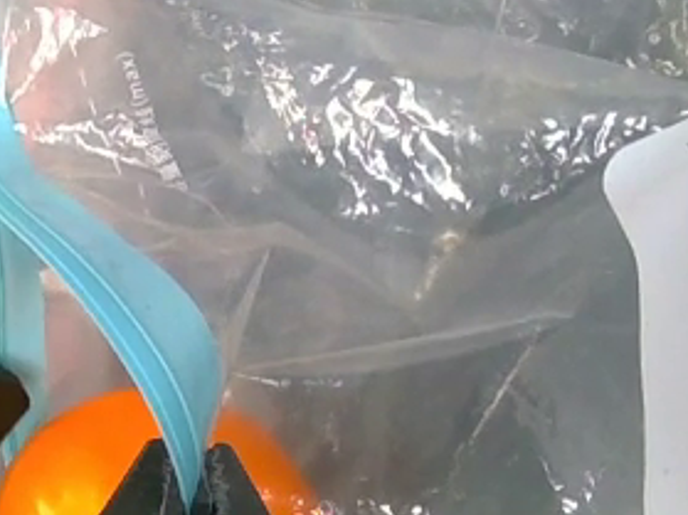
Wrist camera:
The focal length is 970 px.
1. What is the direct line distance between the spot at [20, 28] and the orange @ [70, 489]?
about 19.9 centimetres
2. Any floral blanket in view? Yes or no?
no
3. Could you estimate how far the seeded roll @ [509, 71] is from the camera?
no seeded roll in this image
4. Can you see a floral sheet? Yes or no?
no
